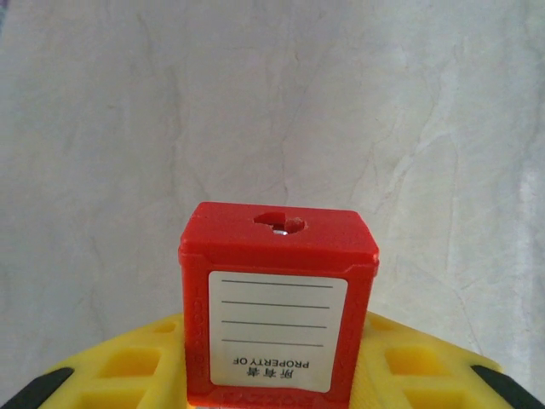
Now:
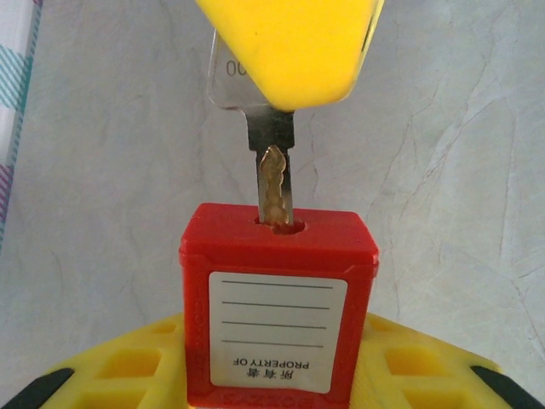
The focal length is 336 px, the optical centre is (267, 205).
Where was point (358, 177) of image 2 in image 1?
[325, 196]
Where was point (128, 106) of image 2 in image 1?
[98, 115]
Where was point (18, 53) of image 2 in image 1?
out of view
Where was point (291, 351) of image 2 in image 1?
moved
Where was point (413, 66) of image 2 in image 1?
[375, 101]
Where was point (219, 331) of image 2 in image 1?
moved
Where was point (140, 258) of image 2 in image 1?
[103, 269]
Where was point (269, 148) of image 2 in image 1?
moved
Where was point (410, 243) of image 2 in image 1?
hidden
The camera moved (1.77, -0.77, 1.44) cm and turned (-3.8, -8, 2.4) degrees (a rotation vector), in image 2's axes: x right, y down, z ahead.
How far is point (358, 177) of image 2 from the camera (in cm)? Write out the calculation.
Match in image 1: (325, 196)
Lens distortion: small
With the camera's turn undone = (325, 196) rotated by (3.8, 8, -2.4) degrees = (374, 169)
Shift in x = 374 - 358 = 16 px
Pixels from centre = 374 - 267 = 107 px
Depth = (focal length * move right - pixels from centre * move ahead) / shift = (336 * 1.77 - 107 * 1.44) / 16 = (594.72 - 154.08) / 16 = 440.64 / 16 = 27.5 cm
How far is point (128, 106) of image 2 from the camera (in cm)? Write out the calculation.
Match in image 1: (98, 115)
Lens distortion: small
With the camera's turn undone = (98, 115) rotated by (3.8, 8, -2.4) degrees = (147, 103)
Shift in x = 147 - 128 = 19 px
Pixels from centre = 147 - 267 = -120 px
Depth = (focal length * move right - pixels from centre * move ahead) / shift = (336 * 1.77 - (-120) * 1.44) / 19 = (594.72 - (-172.8)) / 19 = 767.52 / 19 = 40.4 cm
